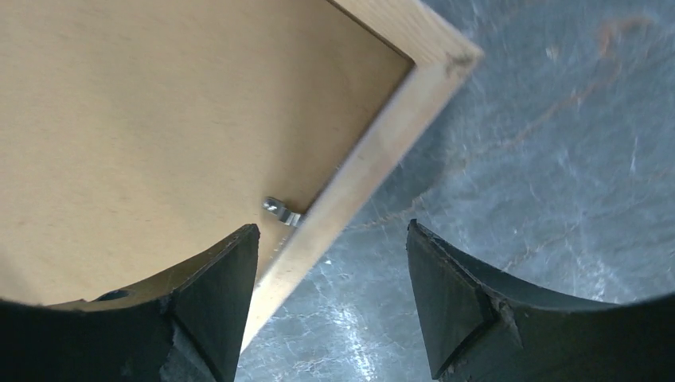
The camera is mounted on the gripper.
Input: What's the camera depth reading for the spot at pixel (446, 299)? A rough figure will do. Say it as you would aloud.
Output: Ninety-six millimetres.
Input: farther from camera: the spot at pixel (327, 212) than the spot at pixel (58, 250)? Write 1 for yes and 0 for no.
Output: 0
Input: Tell me if the spot at pixel (396, 171) is beyond 80 millimetres from the camera. Write 1 for yes and 0 for no.
Output: 1
Input: Determine whether the spot at pixel (557, 213) is positioned at a distance of less than 80 millimetres from the camera. Write 1 for yes and 0 for no.
Output: 0
Input: Depth to the spot at pixel (198, 317), please. A rough figure will do. Say it as you would aloud.
Output: Eighty-three millimetres.
